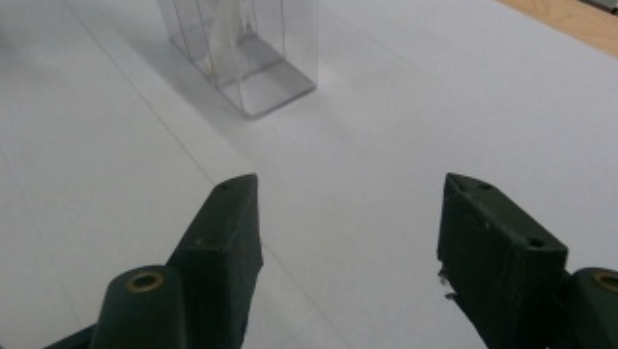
Input: Am I right that the point at [121, 307] is closer to the camera than the box at [243, 31], or not? Return a boolean.
Output: True
Input: Between the point at [338, 64] and the point at [214, 35], what's closest to the camera?
Output: The point at [214, 35] is closer to the camera.
Input: the point at [225, 303] vs the point at [303, 82], which is further away
Output: The point at [303, 82] lies farther out.
Input: From the camera's point of view, is the point at [357, 111] more than 30 inches away? Return a boolean.
Output: False
Input: Estimate the camera's range to the point at [462, 256]. A rough figure will do.
Output: Roughly 4 inches from the viewpoint.
